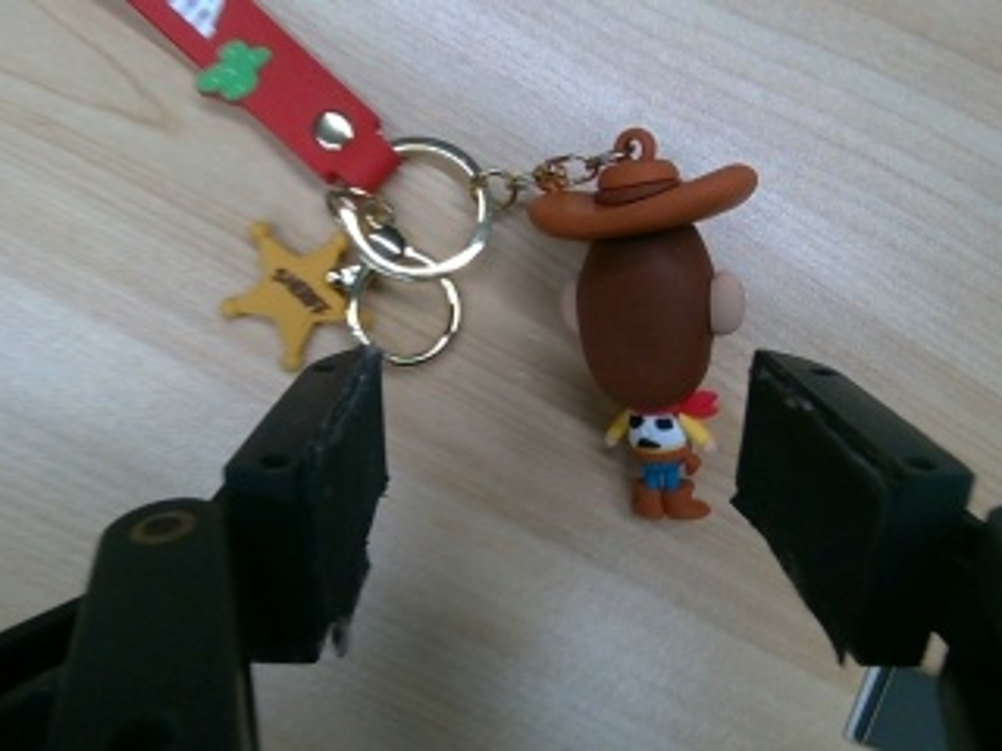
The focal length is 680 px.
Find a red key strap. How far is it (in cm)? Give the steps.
Position in the image: (292, 95)
Opposite edges: (243, 105), (298, 45)
Span in the image = √((298 - 243)² + (105 - 45)²) = 81 px
True span ≈ 1.6 cm
Depth = focal length × true span / span in the image = 680 × 1.6 / 81 = 13.4 cm
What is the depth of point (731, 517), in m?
0.151
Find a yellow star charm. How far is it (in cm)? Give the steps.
Position in the image: (292, 298)
Opposite edges: (247, 291), (346, 304)
Span in the image = √((346 - 247)² + (304 - 291)²) = 100 px
True span ≈ 2.0 cm
Depth = focal length × true span / span in the image = 680 × 2.0 / 100 = 13.6 cm
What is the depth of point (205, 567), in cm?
6.2
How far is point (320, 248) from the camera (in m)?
0.140
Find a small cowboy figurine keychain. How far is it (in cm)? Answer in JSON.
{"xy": [649, 305], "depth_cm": 12.0}
